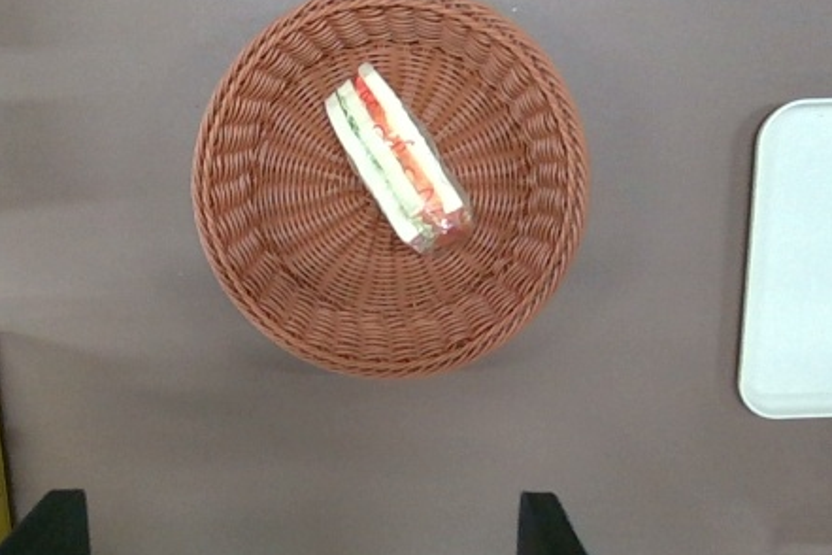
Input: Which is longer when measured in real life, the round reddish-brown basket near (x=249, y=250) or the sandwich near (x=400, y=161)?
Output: The round reddish-brown basket.
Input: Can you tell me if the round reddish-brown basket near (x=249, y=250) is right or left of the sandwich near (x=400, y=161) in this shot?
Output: Left.
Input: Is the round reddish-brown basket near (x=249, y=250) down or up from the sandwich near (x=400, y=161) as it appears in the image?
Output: Down.
